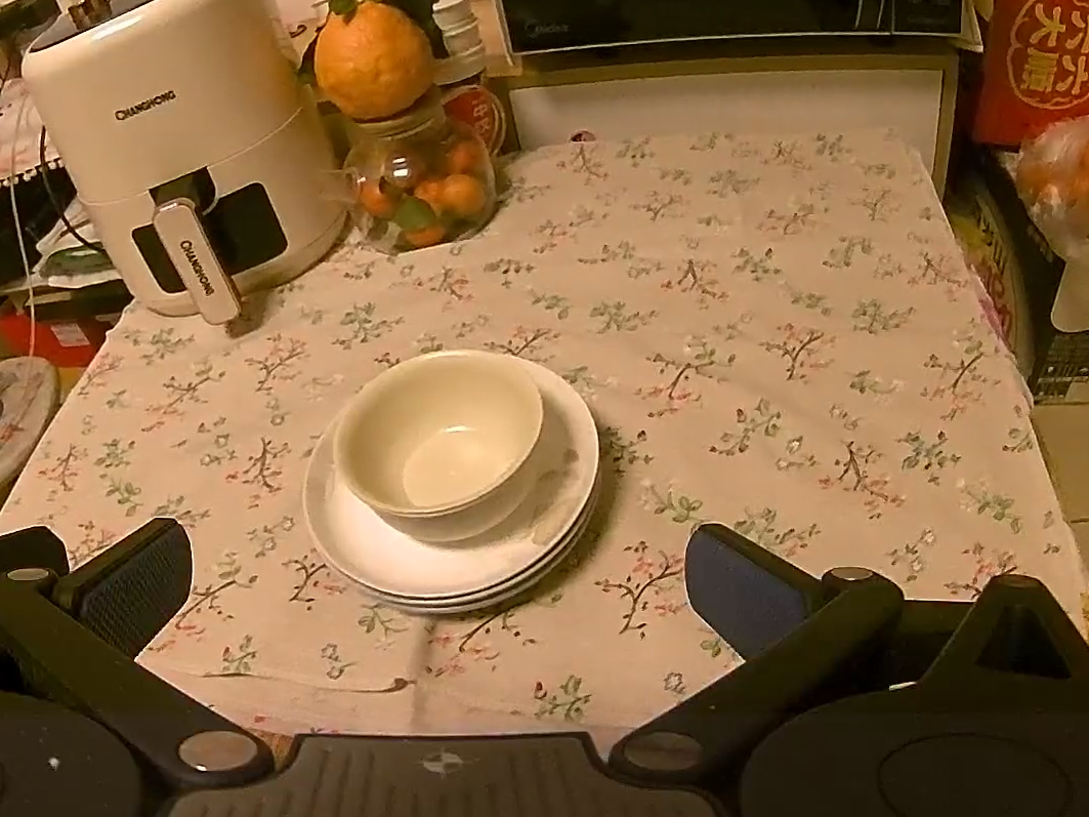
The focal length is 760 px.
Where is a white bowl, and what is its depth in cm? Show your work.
Position in the image: (443, 430)
Endpoints: (351, 492), (527, 375)
Span in the image = √((527 − 351)² + (492 − 375)²) = 211 px
Physical span ≈ 11.1 cm
Depth = focal length × physical span ÷ span in the image = 760 × 11.1 ÷ 211 = 40.0 cm
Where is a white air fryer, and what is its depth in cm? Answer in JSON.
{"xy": [175, 106], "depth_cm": 52.5}
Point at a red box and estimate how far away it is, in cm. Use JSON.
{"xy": [1057, 41], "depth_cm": 58.1}
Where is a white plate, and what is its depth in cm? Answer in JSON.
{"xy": [403, 569], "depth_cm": 38.5}
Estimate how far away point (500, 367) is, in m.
0.41
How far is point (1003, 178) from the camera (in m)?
0.67
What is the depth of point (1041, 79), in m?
0.62
